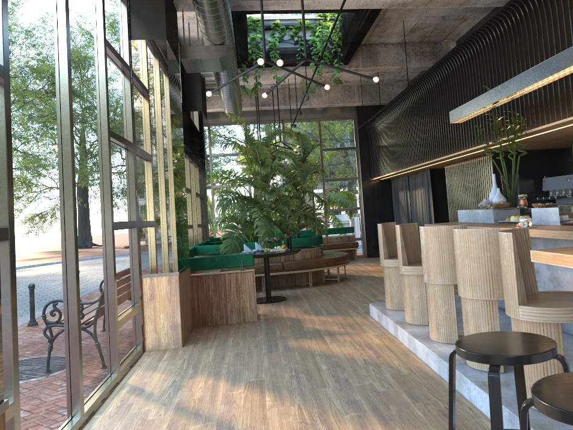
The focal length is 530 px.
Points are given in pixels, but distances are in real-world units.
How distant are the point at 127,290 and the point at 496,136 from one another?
15.6ft

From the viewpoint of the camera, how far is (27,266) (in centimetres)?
313

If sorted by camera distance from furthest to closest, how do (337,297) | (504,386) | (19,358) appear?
(337,297), (504,386), (19,358)

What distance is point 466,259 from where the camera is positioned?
12.0 ft

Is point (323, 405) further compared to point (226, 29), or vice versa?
point (226, 29)

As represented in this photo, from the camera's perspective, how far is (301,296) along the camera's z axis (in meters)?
8.48

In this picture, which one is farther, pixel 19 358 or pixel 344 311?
pixel 344 311

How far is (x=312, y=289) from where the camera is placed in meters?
9.10

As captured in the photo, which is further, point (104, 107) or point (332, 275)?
point (332, 275)

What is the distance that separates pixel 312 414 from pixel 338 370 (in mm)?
936

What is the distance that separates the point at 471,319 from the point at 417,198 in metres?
8.26

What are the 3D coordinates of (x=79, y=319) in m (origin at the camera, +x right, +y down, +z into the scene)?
(-1.39, 0.70, 3.78)

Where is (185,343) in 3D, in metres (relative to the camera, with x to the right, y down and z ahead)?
(-1.07, 1.37, 5.95)

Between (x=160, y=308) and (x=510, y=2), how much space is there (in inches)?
199

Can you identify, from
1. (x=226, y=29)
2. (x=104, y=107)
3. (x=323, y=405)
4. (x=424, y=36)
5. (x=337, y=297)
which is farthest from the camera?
(x=424, y=36)

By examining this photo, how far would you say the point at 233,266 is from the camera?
6827 millimetres

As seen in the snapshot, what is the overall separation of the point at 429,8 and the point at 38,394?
758 cm

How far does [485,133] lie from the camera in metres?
6.94

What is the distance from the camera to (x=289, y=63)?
9.65m

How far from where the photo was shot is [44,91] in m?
3.45

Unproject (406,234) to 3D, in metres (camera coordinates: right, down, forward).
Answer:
(1.26, 0.20, 5.51)

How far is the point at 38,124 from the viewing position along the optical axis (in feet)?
11.0

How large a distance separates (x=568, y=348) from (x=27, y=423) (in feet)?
11.9
